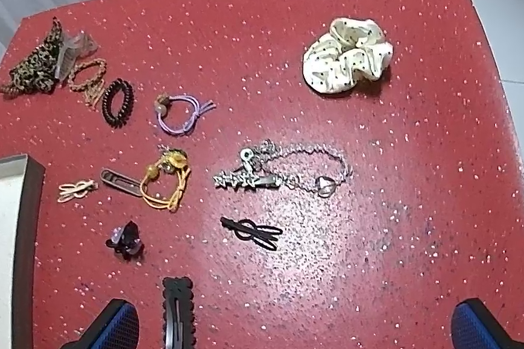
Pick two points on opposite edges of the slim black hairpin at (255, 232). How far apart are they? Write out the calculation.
Real span ≈ 5.5 cm
Edges: (220, 221), (278, 240)
Span in pixels = √((278 − 220)² + (240 − 221)²) = 61 px
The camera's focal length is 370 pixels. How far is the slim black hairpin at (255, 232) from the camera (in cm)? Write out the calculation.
Depth = focal length × real span ÷ span in pixels = 370 × 5.5 ÷ 61 = 33.4 cm
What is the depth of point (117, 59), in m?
0.421
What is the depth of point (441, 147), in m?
0.348
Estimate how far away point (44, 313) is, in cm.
31.1
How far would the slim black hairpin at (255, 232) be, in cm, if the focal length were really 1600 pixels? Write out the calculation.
Depth = focal length × real span ÷ span in pixels = 1600 × 5.5 ÷ 61 = 144.3 cm
